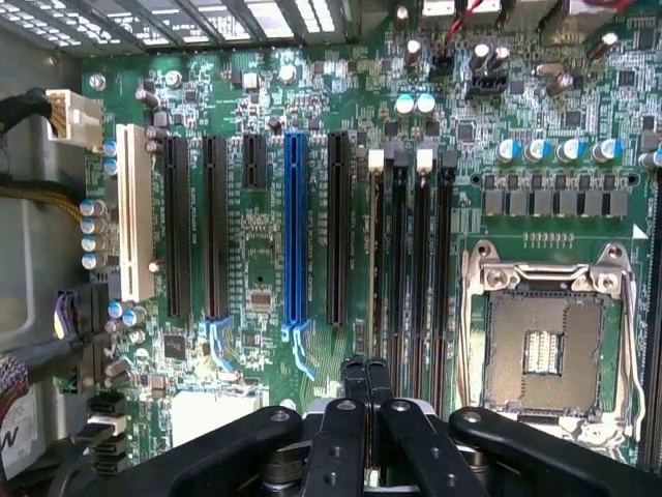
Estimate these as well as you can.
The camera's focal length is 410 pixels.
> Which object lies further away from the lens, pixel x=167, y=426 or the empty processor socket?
I think pixel x=167, y=426.
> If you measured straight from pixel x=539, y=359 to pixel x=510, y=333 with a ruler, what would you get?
It's about 1.8 cm.
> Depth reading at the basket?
This photo doesn't show any basket.
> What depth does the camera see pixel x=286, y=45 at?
That's 19.2 cm.
